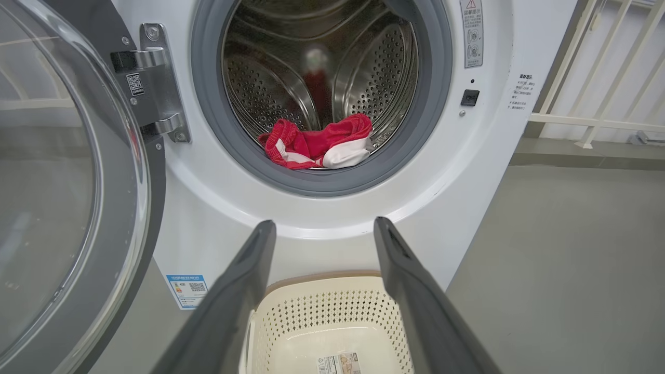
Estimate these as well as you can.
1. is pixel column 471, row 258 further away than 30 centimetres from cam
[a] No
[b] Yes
[b]
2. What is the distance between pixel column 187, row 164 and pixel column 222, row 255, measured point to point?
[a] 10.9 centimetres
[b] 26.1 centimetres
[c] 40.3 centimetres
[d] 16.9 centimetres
[d]
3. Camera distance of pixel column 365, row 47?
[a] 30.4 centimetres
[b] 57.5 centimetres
[b]
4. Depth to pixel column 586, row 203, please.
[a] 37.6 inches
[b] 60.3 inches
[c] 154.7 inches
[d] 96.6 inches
[a]
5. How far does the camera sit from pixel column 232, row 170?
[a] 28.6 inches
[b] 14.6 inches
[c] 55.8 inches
[b]
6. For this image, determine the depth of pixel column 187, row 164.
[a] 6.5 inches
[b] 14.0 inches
[b]
